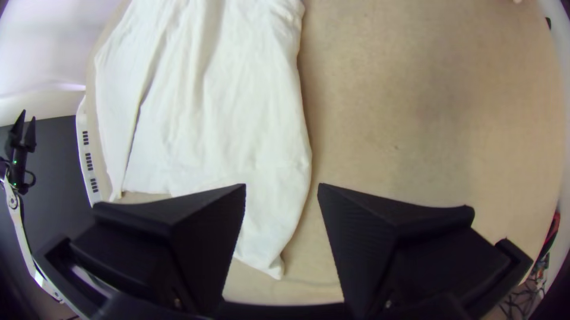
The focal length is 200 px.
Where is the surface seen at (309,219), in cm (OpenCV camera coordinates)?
(2.4, 8.6, 19.7)

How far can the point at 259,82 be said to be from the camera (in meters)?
0.20

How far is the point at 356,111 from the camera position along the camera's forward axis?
16.6 centimetres

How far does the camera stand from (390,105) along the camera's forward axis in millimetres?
154

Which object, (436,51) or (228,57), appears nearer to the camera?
(436,51)

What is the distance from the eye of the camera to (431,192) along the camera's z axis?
14.7 cm

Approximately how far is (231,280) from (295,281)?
0.404 feet

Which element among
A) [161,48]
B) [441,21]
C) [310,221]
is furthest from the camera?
[161,48]

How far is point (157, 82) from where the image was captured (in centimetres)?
26.2

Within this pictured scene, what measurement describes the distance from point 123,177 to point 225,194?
481mm

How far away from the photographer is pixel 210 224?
0.06 meters

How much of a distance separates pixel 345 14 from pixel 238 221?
0.18m

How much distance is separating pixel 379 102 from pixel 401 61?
0.136 ft

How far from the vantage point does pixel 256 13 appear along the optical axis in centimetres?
18.7

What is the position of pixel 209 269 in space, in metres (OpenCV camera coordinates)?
(-0.028, 0.050, 0.060)

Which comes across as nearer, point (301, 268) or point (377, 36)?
point (377, 36)

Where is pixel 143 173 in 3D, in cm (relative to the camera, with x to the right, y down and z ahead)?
(-27.2, 7.3, 31.7)

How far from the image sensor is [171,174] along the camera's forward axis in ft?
0.90

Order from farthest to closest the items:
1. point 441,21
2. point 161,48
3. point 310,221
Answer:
point 161,48, point 310,221, point 441,21

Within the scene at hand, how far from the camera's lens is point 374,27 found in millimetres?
148

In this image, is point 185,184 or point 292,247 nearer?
point 292,247

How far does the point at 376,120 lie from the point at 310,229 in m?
0.13

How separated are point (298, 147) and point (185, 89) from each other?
0.543 ft
